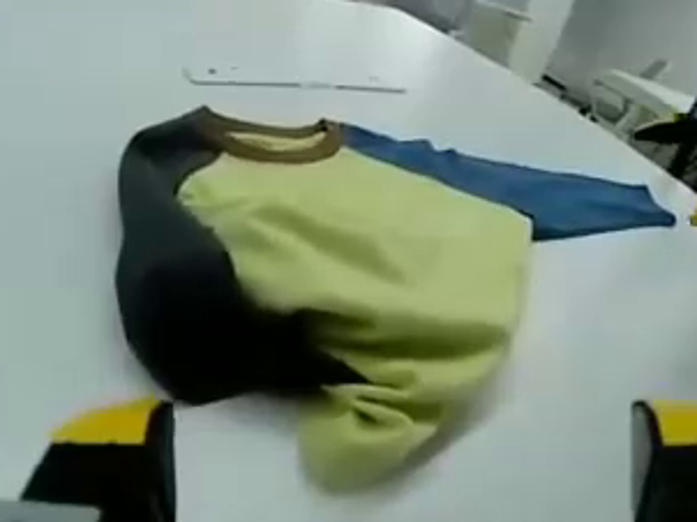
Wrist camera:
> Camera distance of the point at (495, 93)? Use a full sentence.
Seen from the camera, the point at (495, 93) lies at a depth of 780 millimeters.
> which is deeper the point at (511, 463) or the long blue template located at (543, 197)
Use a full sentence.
Of the point at (511, 463) and the long blue template located at (543, 197), the one sitting further away is the long blue template located at (543, 197).
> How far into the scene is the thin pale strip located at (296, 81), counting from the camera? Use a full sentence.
The thin pale strip located at (296, 81) lies at roughly 553 millimeters from the camera.
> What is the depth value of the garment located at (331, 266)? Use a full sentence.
The garment located at (331, 266) sits 232 millimeters from the camera.
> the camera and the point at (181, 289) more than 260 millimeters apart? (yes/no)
no
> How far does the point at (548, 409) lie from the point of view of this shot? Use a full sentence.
The point at (548, 409) lies at roughly 256 millimeters from the camera.
